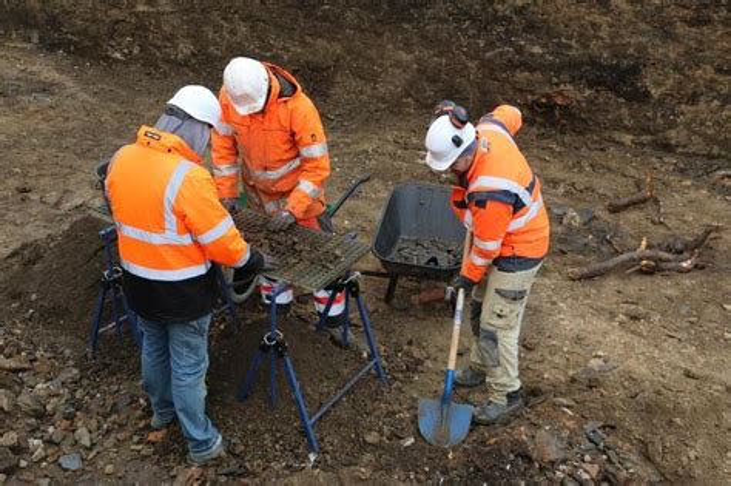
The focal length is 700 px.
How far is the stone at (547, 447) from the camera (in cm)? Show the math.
Edges: (528, 445), (566, 445)
True span: about 21.8 cm
Span in the image = 566 - 528 = 38 px
Distance = focal length * true span / span in the image = 700 * 21.8 / 38 = 401.6 cm
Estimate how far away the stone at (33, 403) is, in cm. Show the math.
Edges: (17, 404), (45, 404)
True span: about 16.6 cm
Span in the image = 45 - 17 = 28 px
Distance = focal length * true span / span in the image = 700 * 16.6 / 28 = 415.0 cm
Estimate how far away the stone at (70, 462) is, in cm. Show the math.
Edges: (57, 461), (82, 461)
True span: about 13.4 cm
Span in the image = 82 - 57 = 25 px
Distance = focal length * true span / span in the image = 700 * 13.4 / 25 = 375.2 cm
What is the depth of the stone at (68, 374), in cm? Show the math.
Edges: (55, 380), (79, 371)
True span: about 16.5 cm
Span in the image = sqrt((79 - 55)^2 + (380 - 371)^2) = 26 px
Distance = focal length * true span / span in the image = 700 * 16.5 / 26 = 444.2 cm
